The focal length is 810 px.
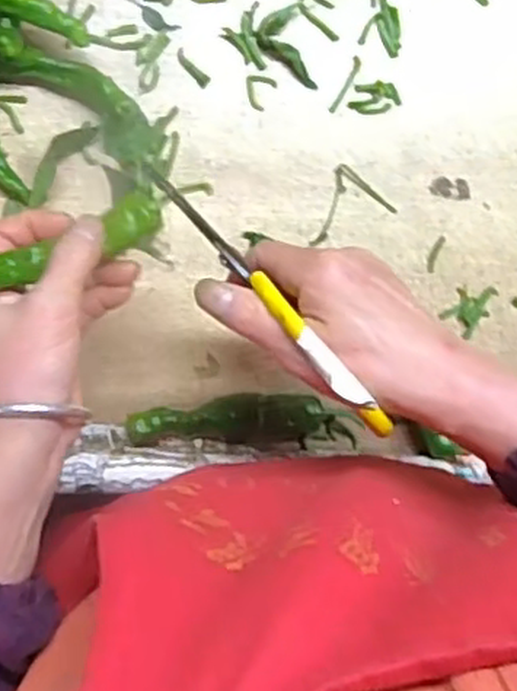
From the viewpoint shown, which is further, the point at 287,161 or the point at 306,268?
the point at 287,161

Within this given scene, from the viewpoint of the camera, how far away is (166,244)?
525 millimetres

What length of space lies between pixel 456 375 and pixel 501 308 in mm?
202

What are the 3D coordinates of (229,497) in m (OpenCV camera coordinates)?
(-0.015, 0.070, 0.404)

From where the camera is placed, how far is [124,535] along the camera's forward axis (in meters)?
0.328

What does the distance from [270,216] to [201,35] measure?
0.423 feet

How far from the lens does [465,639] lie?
25.6cm

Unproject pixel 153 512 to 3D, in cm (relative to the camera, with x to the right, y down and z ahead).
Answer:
(-4.6, 6.9, 35.9)

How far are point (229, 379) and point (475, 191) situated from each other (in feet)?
0.672

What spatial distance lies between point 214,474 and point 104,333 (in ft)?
0.442

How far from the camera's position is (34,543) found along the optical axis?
0.378 meters

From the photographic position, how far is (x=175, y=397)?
0.532m

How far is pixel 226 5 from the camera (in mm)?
517

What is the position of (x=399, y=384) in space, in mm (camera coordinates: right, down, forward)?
(60, 15, 371)

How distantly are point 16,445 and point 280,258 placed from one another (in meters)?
0.153

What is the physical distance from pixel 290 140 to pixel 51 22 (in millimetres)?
173

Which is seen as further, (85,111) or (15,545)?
(85,111)

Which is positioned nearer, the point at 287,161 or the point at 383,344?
the point at 383,344

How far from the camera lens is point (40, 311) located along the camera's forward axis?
1.194 ft

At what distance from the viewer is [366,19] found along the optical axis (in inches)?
20.86

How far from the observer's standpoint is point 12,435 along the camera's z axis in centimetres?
36.0
